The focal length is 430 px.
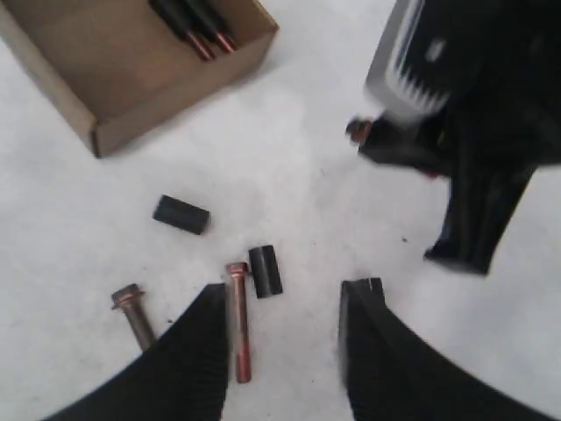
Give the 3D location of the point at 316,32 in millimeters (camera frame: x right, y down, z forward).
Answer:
(28, -128, 348)

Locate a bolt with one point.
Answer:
(237, 320)

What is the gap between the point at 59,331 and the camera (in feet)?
0.760

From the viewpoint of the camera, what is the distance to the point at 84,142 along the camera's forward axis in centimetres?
26.0

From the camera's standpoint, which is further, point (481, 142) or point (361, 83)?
point (361, 83)

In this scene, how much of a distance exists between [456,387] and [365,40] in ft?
1.093

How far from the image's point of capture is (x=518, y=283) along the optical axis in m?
0.337

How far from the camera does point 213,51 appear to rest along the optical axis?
0.306 m

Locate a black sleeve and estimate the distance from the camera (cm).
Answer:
(265,271), 26.2 cm

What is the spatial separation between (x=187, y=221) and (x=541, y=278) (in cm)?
28.0

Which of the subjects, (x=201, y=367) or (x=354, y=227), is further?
(x=354, y=227)

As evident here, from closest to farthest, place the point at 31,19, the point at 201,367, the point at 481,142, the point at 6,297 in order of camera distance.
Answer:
the point at 201,367 < the point at 481,142 < the point at 6,297 < the point at 31,19

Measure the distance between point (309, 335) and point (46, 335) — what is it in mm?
148

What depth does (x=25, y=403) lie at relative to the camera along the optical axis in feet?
0.714

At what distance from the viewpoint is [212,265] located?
267 mm

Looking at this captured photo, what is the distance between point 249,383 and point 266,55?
8.89 inches

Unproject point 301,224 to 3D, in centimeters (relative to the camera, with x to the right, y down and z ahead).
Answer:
(1.4, 2.3, 29.4)

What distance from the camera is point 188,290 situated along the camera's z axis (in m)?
0.258

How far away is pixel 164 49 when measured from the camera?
296 mm
